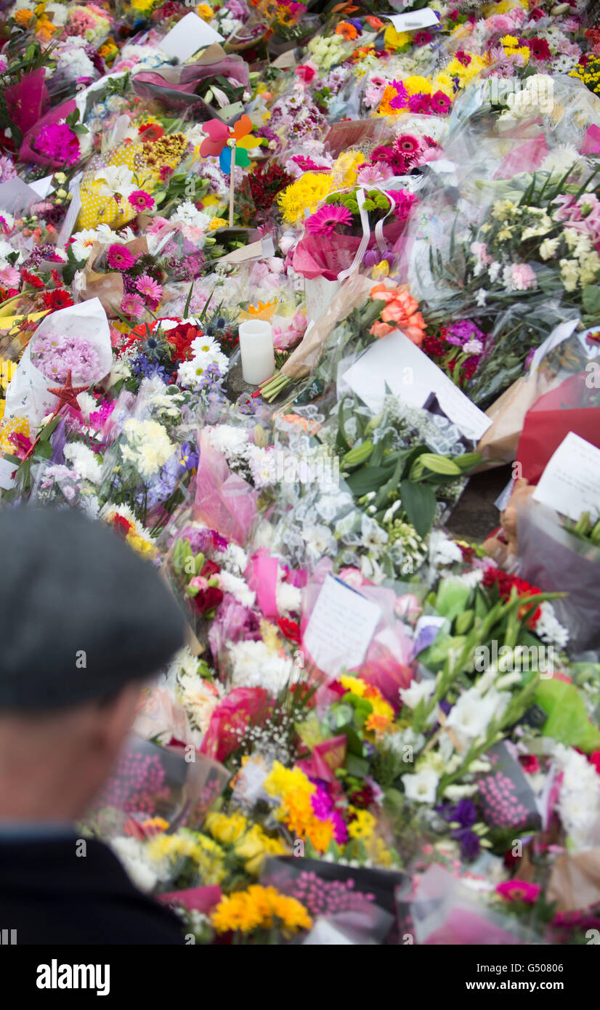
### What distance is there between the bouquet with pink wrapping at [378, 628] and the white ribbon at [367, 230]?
The distance is about 0.78 m.

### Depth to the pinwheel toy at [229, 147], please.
About 1.90 m.

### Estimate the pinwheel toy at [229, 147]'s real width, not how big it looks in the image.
It measures about 0.12 m.

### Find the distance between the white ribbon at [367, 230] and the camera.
1.61 m or so.

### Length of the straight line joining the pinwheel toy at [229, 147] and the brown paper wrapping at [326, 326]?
I'd say 0.58 m.

